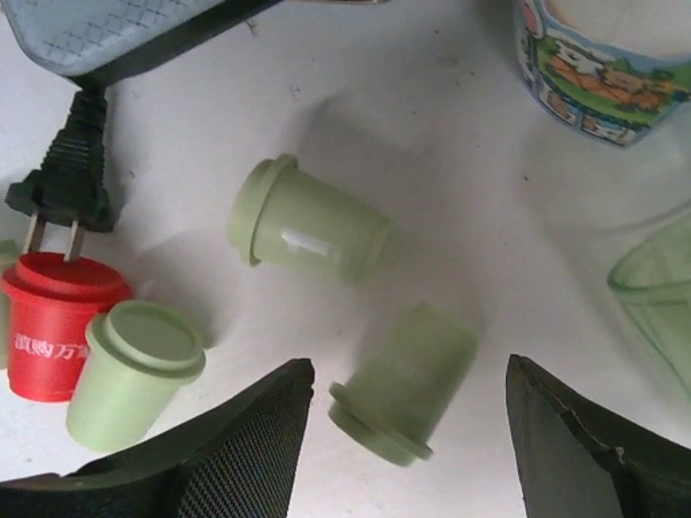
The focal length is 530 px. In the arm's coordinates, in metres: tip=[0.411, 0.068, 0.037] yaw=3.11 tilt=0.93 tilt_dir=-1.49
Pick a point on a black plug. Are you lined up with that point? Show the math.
Black plug: pixel (63, 193)
Spot straight below the gripper: (389, 374)
Error right in the picture ≈ -0.108 m
Error up in the picture ≈ 0.057 m
Picture right, in the arm's axes = (cos(yaw), sin(yaw)) = (cos(3.11), sin(3.11)) = (-1.000, 0.032)
Picture up, in the arm's axes = (-sin(yaw), cos(yaw)) = (-0.032, -1.000)
Move = error right · picture right + error up · picture up = -0.108 · (-1.000, 0.032) + 0.057 · (-0.032, -1.000) = (0.106, -0.060) m
New position = tip + move = (0.411, 0.068) + (0.106, -0.060) = (0.517, 0.008) m
Distance to move = √(0.106² + (-0.060)²) = 0.122 m
Lined up (within 0.02 m)? 0.122 ≥ 0.02, so no
